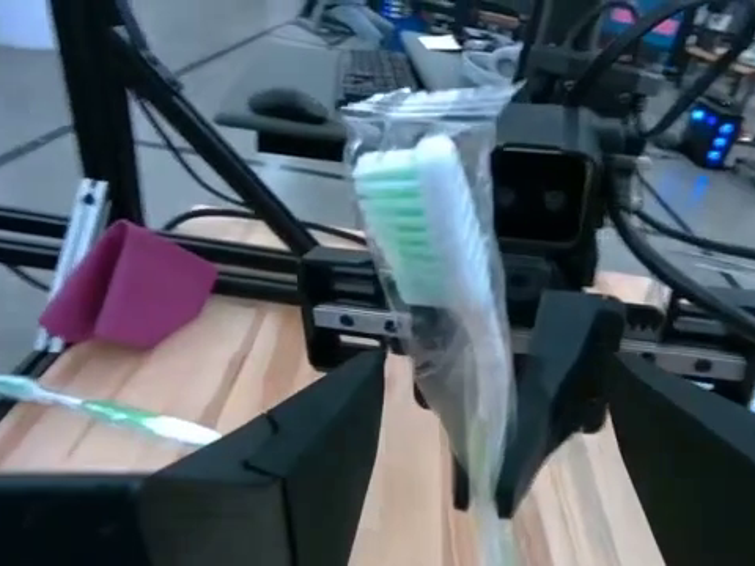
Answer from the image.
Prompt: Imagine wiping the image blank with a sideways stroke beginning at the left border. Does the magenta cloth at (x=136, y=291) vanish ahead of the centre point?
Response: yes

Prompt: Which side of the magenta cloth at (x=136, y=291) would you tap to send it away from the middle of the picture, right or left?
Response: right

